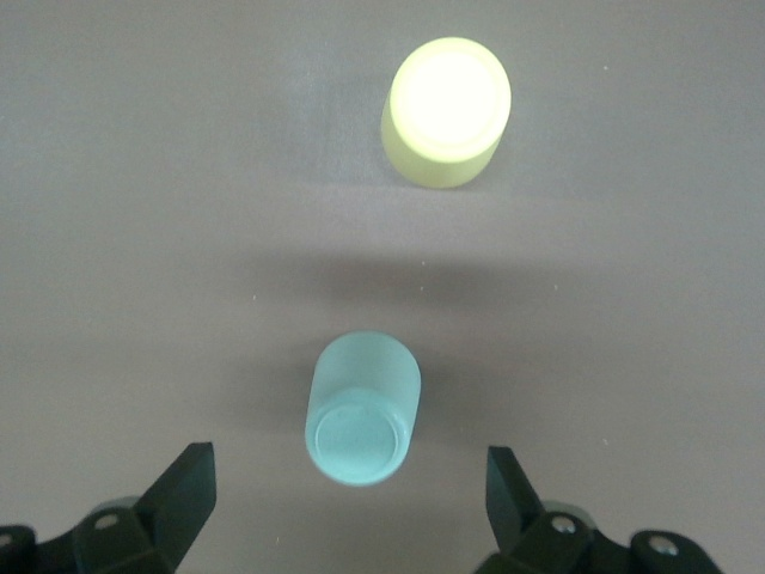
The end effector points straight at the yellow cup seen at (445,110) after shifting 0.039 m to the right and 0.135 m up.
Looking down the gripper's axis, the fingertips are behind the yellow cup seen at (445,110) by 0.065 m.
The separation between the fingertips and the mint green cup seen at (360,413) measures 0.076 m.
